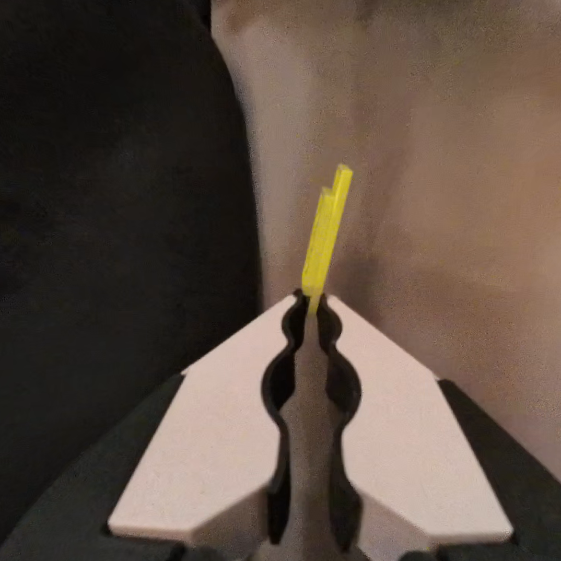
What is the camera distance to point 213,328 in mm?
181

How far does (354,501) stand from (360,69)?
178 mm

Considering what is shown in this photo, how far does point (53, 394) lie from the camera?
0.488 feet

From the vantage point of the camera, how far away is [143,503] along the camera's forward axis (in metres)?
0.065

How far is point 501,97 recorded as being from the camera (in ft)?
0.476

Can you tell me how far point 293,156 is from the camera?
20.8cm

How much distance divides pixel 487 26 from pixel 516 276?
0.091 metres

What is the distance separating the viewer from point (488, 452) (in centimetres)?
7.0

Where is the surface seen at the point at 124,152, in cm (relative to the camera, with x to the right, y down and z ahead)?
(-6.3, -5.1, 19.0)

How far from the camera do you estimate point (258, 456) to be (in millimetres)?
73

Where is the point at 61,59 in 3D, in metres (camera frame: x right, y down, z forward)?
(-0.082, -0.082, 0.182)

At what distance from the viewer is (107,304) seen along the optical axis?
16.8 cm

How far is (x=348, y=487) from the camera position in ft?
0.217

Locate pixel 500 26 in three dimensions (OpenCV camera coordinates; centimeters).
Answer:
(7.7, -8.5, 15.1)
